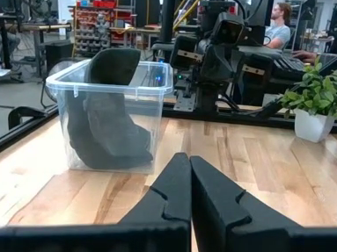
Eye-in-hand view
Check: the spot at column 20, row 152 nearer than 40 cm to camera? No.
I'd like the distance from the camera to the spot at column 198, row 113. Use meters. I'd say 0.737 m.
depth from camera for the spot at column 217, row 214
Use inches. Estimated at 2.7 in.
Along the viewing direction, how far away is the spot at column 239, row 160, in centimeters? 54.1 cm or so.
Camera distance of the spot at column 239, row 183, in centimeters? Its depth is about 46.7 cm.
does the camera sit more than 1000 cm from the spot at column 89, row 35 No.
